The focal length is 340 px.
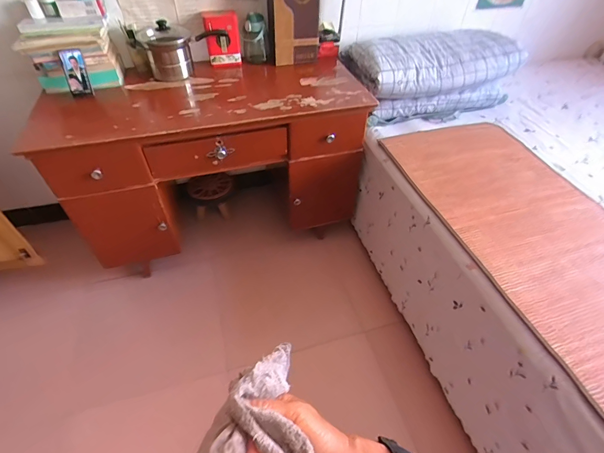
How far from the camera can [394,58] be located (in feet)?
4.552

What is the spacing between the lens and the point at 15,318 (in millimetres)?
1573

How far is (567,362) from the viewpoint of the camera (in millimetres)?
774

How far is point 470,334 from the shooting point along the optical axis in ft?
3.391

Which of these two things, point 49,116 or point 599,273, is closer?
point 599,273

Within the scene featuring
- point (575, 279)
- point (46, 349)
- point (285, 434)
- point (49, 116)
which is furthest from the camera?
point (46, 349)

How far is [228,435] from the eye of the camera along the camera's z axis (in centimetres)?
29.2

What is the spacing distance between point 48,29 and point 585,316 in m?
1.812

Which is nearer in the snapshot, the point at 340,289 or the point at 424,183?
the point at 424,183

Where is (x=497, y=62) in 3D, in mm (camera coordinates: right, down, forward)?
(782, -657, 1353)

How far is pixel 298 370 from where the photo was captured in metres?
1.385

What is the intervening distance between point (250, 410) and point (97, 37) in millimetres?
1383

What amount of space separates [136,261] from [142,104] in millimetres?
688

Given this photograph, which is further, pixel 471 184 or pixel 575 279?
pixel 471 184

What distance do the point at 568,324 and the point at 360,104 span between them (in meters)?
0.945

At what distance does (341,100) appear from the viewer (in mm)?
1272

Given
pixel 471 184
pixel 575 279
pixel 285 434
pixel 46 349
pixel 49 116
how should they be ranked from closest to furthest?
pixel 285 434, pixel 575 279, pixel 471 184, pixel 49 116, pixel 46 349

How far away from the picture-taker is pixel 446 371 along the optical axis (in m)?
1.190

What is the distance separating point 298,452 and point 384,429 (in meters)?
1.185

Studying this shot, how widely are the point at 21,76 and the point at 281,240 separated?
4.930 feet

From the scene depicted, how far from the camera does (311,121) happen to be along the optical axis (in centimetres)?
127.4

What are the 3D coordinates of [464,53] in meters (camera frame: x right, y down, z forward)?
(0.668, -0.711, 1.388)

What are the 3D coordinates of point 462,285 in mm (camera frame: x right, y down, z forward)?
(483, 178, 1015)
